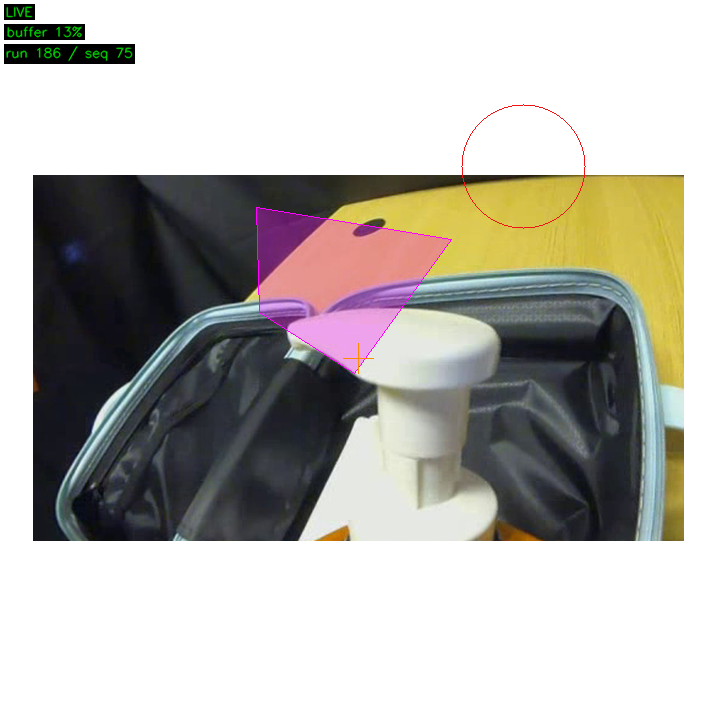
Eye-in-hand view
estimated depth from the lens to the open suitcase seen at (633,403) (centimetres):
17.0
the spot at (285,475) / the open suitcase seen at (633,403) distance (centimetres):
22.4
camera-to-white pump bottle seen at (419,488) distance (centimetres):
9.3
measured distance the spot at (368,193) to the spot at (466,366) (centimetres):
70.5
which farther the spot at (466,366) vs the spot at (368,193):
spot at (368,193)
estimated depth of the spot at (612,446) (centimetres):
18.1
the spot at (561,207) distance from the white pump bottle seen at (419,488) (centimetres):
51.7
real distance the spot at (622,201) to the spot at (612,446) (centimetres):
43.6
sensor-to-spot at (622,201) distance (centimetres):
40.7
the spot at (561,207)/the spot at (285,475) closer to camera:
spot at (285,475)
